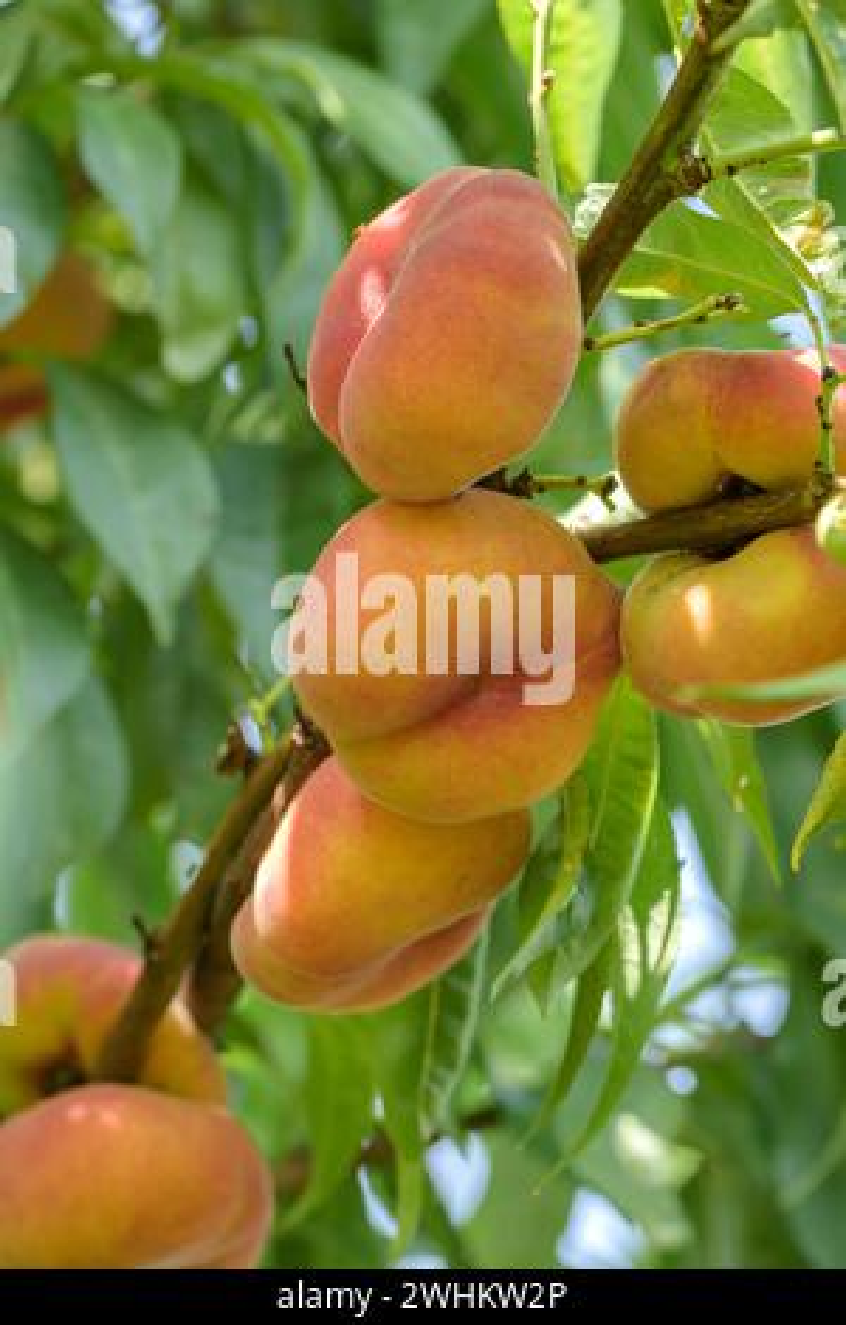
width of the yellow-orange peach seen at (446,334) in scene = 0.06 m.
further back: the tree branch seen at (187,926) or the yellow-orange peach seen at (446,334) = The tree branch.
